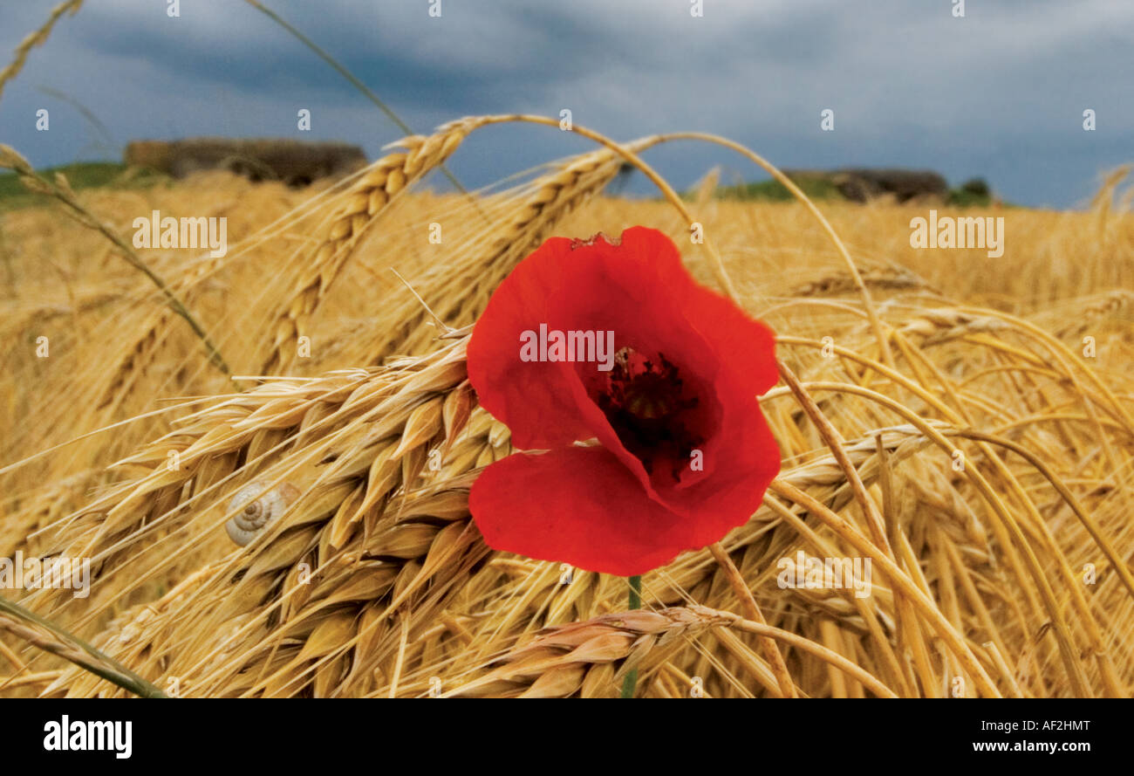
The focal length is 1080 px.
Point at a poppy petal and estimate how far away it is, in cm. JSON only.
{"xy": [575, 513], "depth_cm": 21.4}
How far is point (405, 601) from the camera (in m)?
0.234
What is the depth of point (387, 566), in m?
0.234
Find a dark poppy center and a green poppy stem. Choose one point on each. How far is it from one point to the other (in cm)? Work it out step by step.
Dark poppy center: pixel (652, 412), depth: about 23.8 cm
Green poppy stem: pixel (633, 605), depth: about 24.2 cm
Gap across the image: about 4.4 cm
Depth gap = 24.2 - 23.8 = 0.4 cm
Distance = sqrt(gap across the image^2 + depth gap^2) = sqrt(4.4^2 + 0.4^2) = 4.4 cm
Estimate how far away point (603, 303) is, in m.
0.231
